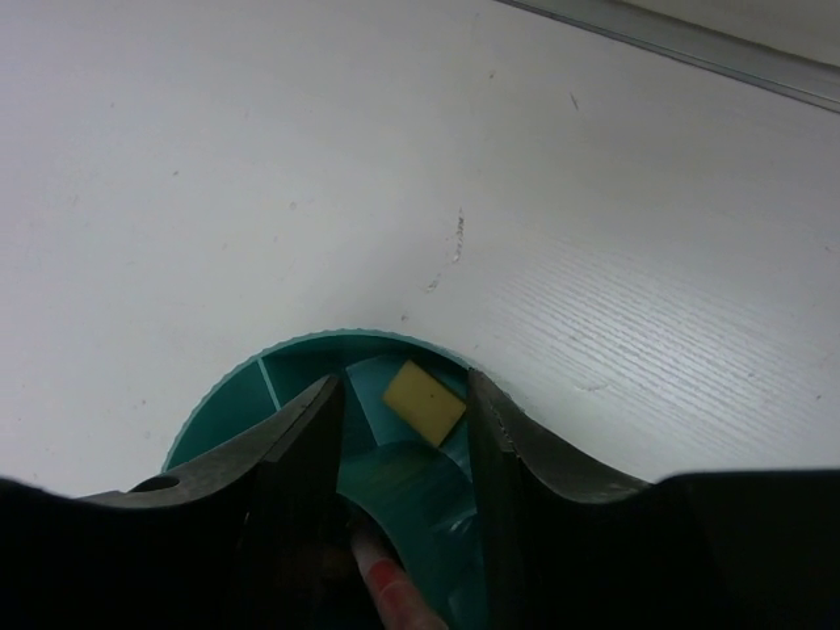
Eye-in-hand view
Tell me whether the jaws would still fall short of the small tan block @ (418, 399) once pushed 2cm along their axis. yep
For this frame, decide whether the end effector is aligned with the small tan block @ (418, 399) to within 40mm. nope
